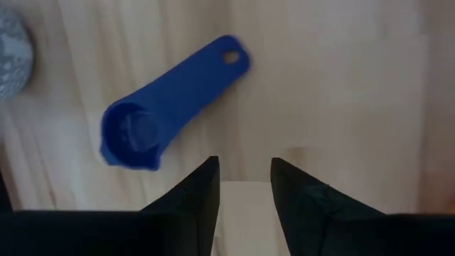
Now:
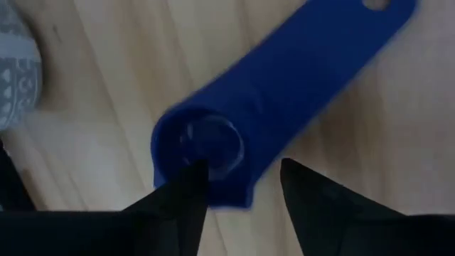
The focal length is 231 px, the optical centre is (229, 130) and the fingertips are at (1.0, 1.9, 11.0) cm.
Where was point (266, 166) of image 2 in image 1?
[169, 142]
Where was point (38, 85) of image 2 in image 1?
[27, 75]
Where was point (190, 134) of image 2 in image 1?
[129, 121]
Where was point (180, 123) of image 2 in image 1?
[120, 114]
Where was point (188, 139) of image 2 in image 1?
[127, 124]
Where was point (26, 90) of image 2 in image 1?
[18, 77]
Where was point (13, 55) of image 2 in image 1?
[14, 53]
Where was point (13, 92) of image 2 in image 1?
[9, 77]
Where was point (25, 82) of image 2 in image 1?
[19, 72]
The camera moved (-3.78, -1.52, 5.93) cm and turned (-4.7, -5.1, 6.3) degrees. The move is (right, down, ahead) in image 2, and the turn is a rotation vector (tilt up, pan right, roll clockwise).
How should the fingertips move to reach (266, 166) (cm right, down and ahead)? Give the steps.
Match in image 1: (169, 142)
Lens distortion: small
Corrected for the turn = (169, 142) rotated by (4.7, 5.1, -6.3) degrees = (191, 128)
Parallax in x = 191 - 266 = -75 px
Pixels from centre = 191 - 229 = -38 px
Depth = (focal length * move right - pixels from centre * move ahead) / parallax = (231 * (-3.78) - (-38) * 5.93) / (-75) = (-873.18 - (-225.34)) / (-75) = -647.84 / (-75) = 8.6 cm
Right of the camera = (x - centre x) * depth / focal length = (266 - 229) * 8.6 / 231 = 1.4 cm
Down from the camera = (y - centre y) * depth / focal length = (166 - 130) * 8.6 / 231 = 1.3 cm
From the fingertips = (right, down, depth) - fingertips = (1.4, 1.3, 8.6) - (1.0, 1.9, 11.0) = (0.4, -0.6, -2.4) cm
Between the fingers? maybe
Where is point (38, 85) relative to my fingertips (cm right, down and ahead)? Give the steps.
Match in image 1: (27, 75)
Lens distortion: small
Corrected for the turn = (27, 75) rotated by (4.7, 5.1, -6.3) degrees = (52, 80)
Parallax in x = 52 - 38 = 14 px
Pixels from centre = 52 - 229 = -177 px
Depth = (focal length * move right - pixels from centre * move ahead) / parallax = (231 * (-3.78) - (-177) * 5.93) / 14 = (-873.18 - (-1049.61)) / 14 = 176.43 / 14 = 12.6 cm
Right of the camera: about -10.6 cm
Down from the camera: about -2.5 cm
From the fingertips = (right, down, depth) - fingertips = (-10.6, -2.5, 12.6) - (1.0, 1.9, 11.0) = (-11.6, -4.4, 1.6) cm
Between the fingers? no
